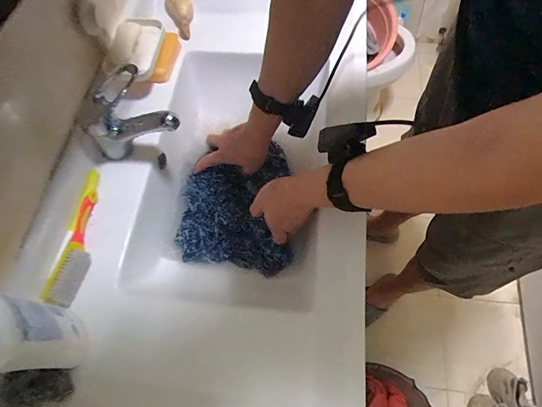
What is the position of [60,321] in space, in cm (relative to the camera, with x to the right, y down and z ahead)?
(-26.5, 14.8, 43.4)

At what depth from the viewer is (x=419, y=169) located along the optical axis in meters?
0.328

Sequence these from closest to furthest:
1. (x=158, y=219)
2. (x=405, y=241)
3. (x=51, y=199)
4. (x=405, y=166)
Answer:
(x=405, y=166), (x=51, y=199), (x=158, y=219), (x=405, y=241)

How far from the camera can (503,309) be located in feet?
3.999

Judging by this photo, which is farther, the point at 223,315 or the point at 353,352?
the point at 223,315

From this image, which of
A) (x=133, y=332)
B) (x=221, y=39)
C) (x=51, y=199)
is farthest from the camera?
(x=221, y=39)

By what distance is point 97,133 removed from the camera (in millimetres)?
528

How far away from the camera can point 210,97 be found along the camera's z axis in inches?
29.93

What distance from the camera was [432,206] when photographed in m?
0.307

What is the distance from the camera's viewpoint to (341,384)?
1.360 ft

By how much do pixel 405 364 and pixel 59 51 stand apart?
1.350 m

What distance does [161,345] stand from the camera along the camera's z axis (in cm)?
47.7

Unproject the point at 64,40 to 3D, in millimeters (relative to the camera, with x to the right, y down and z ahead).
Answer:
(-306, -241, 510)

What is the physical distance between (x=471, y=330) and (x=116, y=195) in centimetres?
127.7

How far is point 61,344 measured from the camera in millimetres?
416

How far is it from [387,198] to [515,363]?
1.213m

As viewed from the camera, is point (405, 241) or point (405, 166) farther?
point (405, 241)

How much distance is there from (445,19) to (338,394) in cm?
173.5

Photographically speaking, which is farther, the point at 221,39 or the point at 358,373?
the point at 221,39

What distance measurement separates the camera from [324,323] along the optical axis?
460 millimetres

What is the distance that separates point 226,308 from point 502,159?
40.4 cm

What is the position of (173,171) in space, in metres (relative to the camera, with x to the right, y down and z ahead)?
(-0.186, -0.062, 0.655)

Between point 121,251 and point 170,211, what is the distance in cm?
15.8
